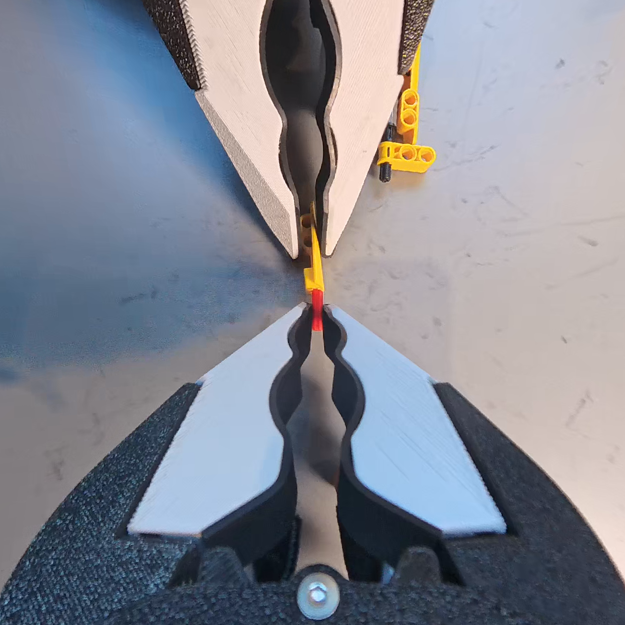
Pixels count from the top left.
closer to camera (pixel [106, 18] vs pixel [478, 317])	pixel [478, 317]
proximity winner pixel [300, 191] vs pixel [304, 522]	pixel [304, 522]
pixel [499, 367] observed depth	154 millimetres
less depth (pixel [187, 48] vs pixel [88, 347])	pixel [187, 48]
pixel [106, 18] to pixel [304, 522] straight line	233 millimetres
